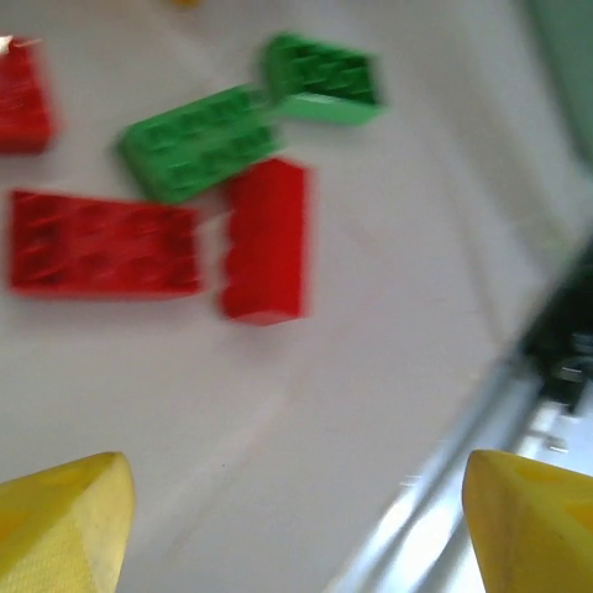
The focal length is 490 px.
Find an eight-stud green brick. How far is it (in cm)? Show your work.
Pixel: (320, 80)
Opposite edges: (316, 118), (328, 45)
Span in the image = sqrt((328 - 316)**2 + (118 - 45)**2) = 74 px
Actual span ~ 3.6 cm
Distance = focal length * actual span / span in the image = 490 * 3.6 / 74 = 23.8 cm
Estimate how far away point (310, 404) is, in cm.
21.8
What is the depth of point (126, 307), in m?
0.177
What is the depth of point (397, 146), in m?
0.290
